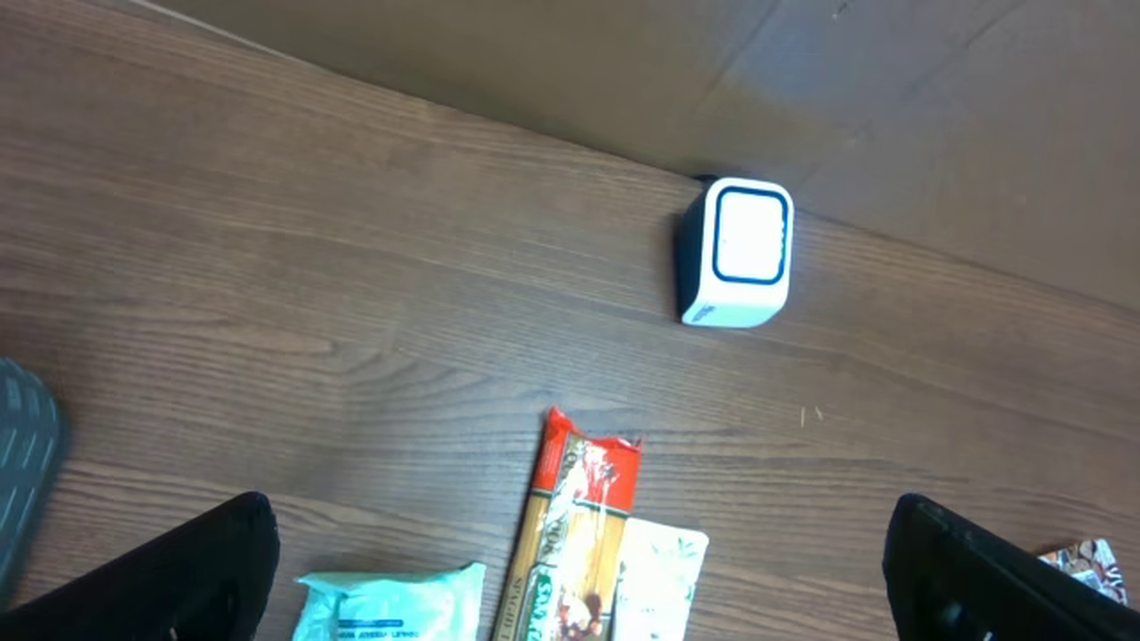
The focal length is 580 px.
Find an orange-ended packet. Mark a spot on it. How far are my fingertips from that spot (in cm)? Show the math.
Where the fingertips would meet: at (568, 527), depth ≈ 9.5 cm
Orange-ended packet: at (556, 606), depth ≈ 42.8 cm
Ahead = object depth - fingertip depth = 42.8 - 9.5 = 33.3 cm
Right of the fingertips ≈ -1.2 cm
Down from the fingertips ≈ 17.7 cm
Distance = sqrt(ahead^2 + right^2 + down^2) = sqrt(33.3^2 + (-1.2)^2 + 17.7^2) = 37.7 cm
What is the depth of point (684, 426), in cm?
53.3
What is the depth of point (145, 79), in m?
0.502
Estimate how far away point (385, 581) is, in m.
0.415
